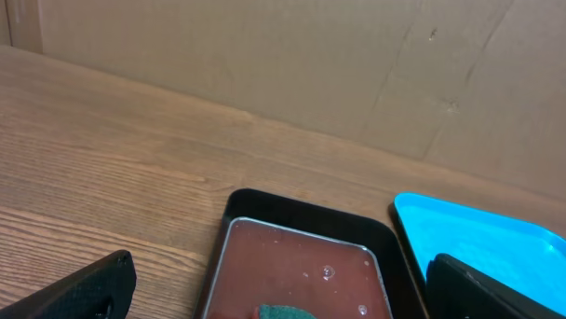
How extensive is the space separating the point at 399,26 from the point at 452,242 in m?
0.368

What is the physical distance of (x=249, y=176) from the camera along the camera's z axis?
1.398ft

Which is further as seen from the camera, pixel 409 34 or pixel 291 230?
pixel 409 34

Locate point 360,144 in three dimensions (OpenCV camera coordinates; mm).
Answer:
(162, -32, 632)

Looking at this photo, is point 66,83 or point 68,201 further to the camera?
point 66,83

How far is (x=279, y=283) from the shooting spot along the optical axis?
0.939ft

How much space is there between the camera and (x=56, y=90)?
483mm

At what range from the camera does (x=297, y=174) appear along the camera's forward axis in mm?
465

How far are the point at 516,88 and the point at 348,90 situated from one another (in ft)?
1.029

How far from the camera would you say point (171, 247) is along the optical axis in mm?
290

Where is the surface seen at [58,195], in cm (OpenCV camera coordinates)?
(-23.0, 3.7, 30.6)

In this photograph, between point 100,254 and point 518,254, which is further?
point 518,254

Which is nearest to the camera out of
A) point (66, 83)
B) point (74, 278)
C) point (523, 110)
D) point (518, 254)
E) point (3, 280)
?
point (74, 278)

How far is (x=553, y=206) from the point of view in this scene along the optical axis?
2.061 ft

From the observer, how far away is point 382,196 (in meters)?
0.480

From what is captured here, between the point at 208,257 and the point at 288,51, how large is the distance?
411 mm

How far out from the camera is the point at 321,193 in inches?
17.36

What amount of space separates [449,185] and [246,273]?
0.466 meters

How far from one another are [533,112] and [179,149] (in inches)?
26.05

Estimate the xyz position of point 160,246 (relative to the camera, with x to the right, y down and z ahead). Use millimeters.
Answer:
(-117, 83, 287)

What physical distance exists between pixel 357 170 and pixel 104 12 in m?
0.545

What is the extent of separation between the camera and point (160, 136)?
45.1cm

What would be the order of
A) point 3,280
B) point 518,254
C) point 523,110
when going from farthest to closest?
1. point 523,110
2. point 518,254
3. point 3,280
